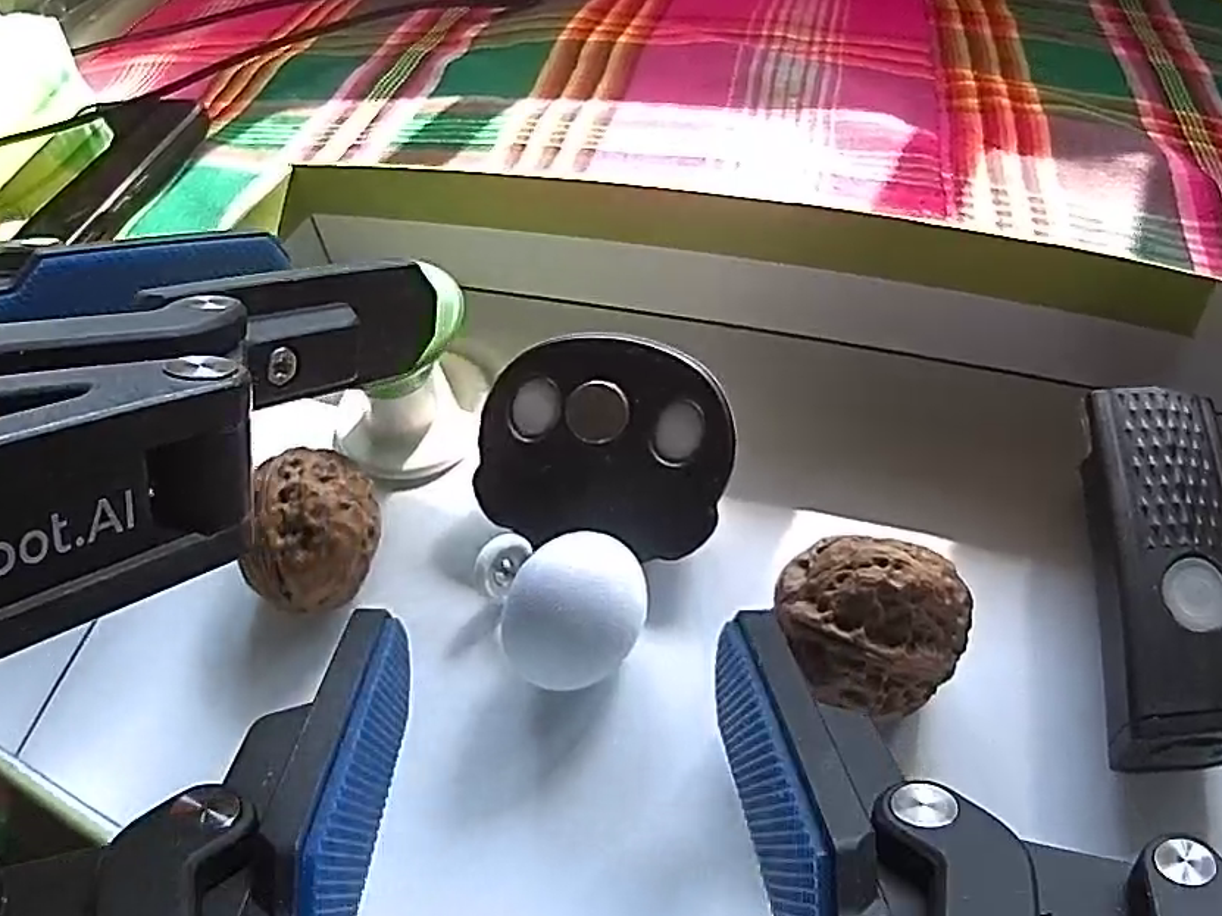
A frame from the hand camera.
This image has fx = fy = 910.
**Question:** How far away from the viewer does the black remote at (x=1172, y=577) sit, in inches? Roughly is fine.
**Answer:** 5 in.

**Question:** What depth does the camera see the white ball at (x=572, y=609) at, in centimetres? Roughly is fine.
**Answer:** 13 cm.

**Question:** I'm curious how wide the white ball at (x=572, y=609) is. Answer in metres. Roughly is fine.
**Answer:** 0.02 m.

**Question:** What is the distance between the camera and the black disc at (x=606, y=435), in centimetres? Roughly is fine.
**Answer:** 15 cm.

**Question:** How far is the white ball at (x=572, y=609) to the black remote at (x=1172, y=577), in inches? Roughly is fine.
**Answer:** 4 in.

